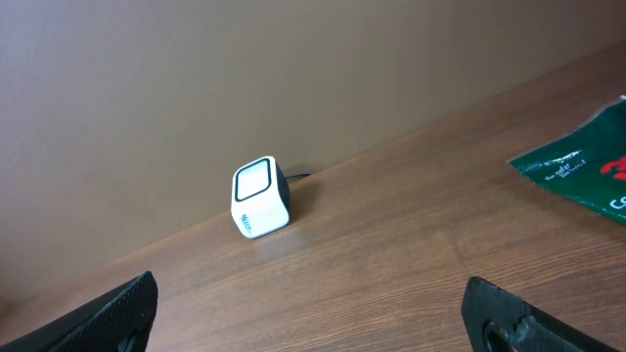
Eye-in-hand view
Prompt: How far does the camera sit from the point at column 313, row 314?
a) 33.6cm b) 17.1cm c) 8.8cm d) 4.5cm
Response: a

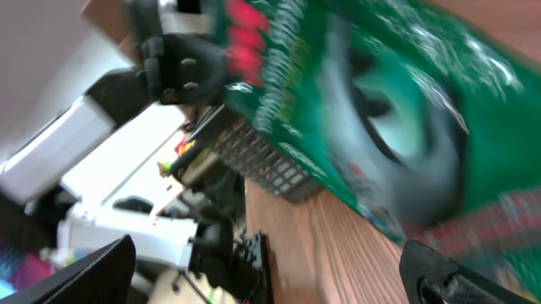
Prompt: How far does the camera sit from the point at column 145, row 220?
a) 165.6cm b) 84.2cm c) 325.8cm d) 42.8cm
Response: d

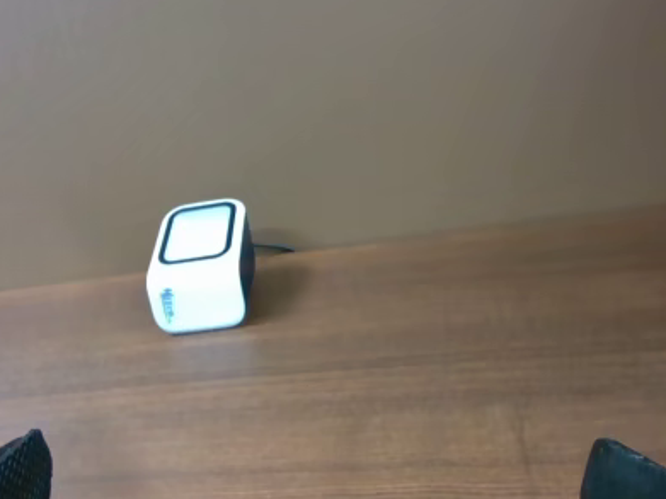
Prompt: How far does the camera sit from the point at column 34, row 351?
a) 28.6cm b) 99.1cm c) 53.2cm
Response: c

